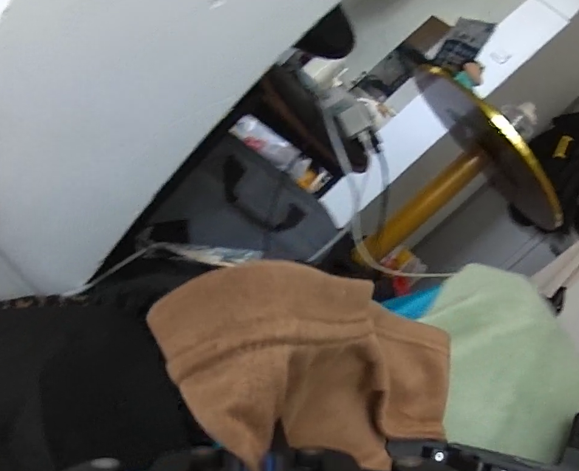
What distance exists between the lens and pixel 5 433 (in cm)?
24.7

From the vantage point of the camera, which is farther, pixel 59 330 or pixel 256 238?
pixel 256 238

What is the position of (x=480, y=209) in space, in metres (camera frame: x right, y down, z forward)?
(1.229, -0.204, 2.717)

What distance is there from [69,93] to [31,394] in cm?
24.2

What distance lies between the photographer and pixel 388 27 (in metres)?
3.105

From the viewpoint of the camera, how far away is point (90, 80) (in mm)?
325

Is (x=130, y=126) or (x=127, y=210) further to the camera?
(x=127, y=210)

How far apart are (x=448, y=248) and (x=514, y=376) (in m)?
2.566

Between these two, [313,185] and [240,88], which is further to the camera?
[313,185]

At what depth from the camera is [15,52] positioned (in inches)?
10.63

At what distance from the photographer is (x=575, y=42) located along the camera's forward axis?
1.901 meters

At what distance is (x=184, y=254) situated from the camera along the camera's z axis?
0.683 m

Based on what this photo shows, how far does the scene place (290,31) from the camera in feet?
1.305

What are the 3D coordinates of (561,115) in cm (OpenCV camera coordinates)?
(174.7, -85.4, 245.0)

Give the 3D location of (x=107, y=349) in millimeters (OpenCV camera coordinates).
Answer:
(-178, 108, 402)

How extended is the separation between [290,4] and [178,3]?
0.106 m

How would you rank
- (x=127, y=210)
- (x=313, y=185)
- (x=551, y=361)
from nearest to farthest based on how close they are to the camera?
1. (x=551, y=361)
2. (x=127, y=210)
3. (x=313, y=185)

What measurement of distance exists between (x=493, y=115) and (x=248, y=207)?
1.842 ft

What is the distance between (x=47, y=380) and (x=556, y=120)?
2.978 metres

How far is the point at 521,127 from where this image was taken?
1174 mm

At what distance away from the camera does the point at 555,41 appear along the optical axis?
71.18 inches

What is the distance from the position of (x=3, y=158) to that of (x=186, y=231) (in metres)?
0.414

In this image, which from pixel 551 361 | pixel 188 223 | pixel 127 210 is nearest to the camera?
pixel 551 361
